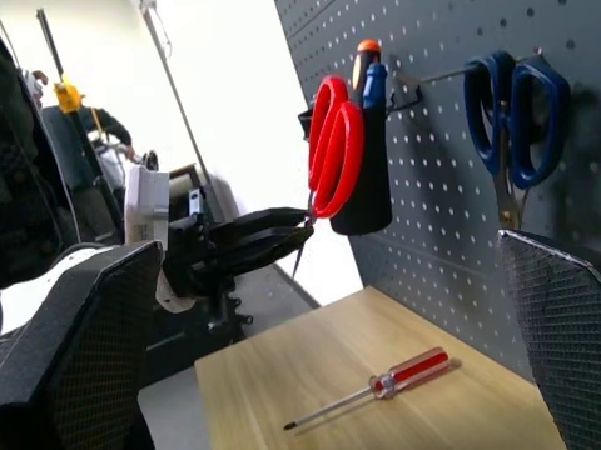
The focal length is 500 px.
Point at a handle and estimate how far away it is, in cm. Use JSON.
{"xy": [534, 71], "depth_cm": 26.7}
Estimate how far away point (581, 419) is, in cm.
7.7
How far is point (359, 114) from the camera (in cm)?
34.8
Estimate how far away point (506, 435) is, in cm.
39.5
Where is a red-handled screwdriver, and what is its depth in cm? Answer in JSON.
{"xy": [425, 366], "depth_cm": 50.8}
